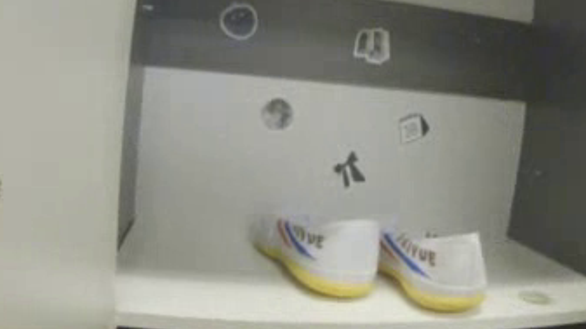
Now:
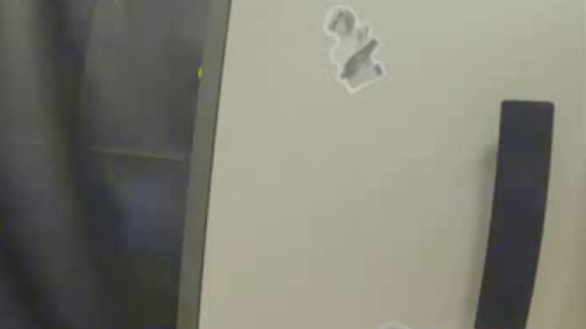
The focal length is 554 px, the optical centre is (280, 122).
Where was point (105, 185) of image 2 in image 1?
out of view
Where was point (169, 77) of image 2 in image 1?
out of view
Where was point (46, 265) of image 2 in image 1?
out of view
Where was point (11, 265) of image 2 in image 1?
out of view
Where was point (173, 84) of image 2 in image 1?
out of view
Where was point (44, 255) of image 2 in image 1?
out of view
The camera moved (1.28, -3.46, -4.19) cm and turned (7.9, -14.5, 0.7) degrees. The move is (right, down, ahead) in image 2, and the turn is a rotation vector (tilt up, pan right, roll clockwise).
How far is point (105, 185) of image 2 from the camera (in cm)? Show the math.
Same point in image 1: out of view, so can't triangulate
Estimated depth ≈ 103.8 cm
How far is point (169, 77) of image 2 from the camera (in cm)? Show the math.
Same point in image 1: out of view, so can't triangulate
Estimated depth ≈ 106.5 cm
